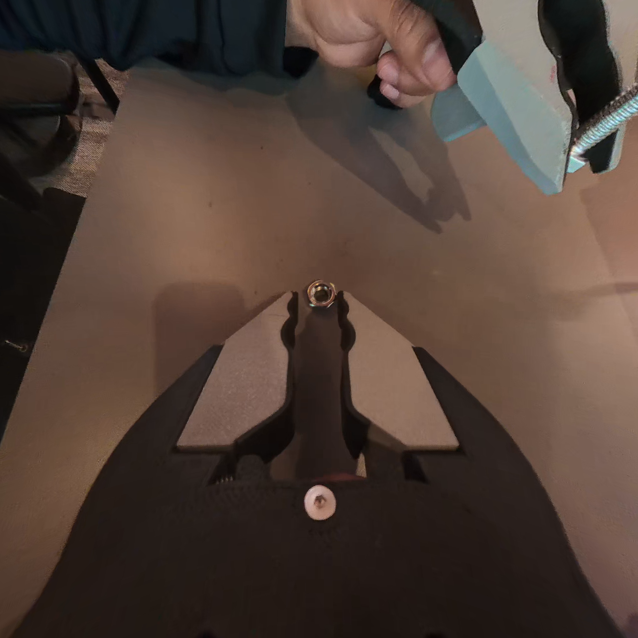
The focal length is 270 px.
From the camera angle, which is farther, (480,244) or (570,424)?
(480,244)

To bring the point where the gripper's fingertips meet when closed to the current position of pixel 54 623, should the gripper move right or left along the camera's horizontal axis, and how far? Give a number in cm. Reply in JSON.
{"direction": "left", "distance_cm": 3.8}

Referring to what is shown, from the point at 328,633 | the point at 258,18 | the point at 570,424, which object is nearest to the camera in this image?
the point at 328,633

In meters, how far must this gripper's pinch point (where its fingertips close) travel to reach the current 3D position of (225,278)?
0.058

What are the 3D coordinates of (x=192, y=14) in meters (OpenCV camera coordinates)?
(-0.085, -0.203, 0.179)

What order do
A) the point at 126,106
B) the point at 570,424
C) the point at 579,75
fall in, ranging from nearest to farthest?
the point at 579,75 → the point at 570,424 → the point at 126,106

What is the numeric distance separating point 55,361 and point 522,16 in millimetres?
256

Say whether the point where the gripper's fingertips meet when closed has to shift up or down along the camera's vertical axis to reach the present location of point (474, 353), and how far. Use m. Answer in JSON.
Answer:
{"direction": "down", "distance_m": 0.034}

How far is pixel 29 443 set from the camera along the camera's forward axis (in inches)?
5.30

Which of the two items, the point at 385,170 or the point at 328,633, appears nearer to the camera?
the point at 328,633

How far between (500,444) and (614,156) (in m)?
0.131

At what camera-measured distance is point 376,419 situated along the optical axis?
70 mm

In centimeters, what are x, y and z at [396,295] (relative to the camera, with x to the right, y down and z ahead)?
(4.7, -1.5, 16.4)

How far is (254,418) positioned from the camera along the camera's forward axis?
69 mm

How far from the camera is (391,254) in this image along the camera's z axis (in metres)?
0.171

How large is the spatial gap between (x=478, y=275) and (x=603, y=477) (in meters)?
0.123

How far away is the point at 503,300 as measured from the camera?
16.5 centimetres

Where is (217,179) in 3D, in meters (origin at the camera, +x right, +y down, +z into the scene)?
(-0.069, -0.094, 0.181)

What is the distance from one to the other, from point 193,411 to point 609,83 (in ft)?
0.607

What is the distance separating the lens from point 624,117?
3.76 inches

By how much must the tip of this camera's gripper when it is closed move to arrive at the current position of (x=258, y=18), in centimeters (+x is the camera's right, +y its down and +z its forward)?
(-3.9, -18.0, 2.0)

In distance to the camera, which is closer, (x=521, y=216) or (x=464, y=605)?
(x=464, y=605)

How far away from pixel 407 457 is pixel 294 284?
0.391ft

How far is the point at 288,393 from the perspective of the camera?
0.252 feet

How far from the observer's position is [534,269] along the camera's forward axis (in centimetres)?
17.1

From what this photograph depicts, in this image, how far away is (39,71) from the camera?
28.0 centimetres

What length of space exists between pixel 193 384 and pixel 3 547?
5.67 inches
